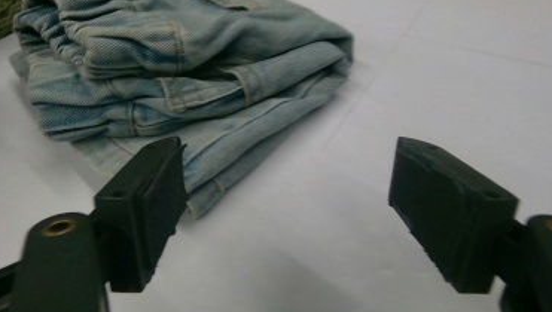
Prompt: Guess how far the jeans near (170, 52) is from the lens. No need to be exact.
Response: 16 cm

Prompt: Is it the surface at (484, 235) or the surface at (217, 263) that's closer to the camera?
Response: the surface at (484, 235)

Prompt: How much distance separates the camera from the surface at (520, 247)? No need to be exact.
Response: 7 cm

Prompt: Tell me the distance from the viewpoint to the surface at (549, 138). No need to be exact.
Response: 18 cm

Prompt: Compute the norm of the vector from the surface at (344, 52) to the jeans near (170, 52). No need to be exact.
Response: 10 cm

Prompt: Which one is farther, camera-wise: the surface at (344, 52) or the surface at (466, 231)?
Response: the surface at (344, 52)

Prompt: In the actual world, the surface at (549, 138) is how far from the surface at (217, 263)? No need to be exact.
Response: 18 cm

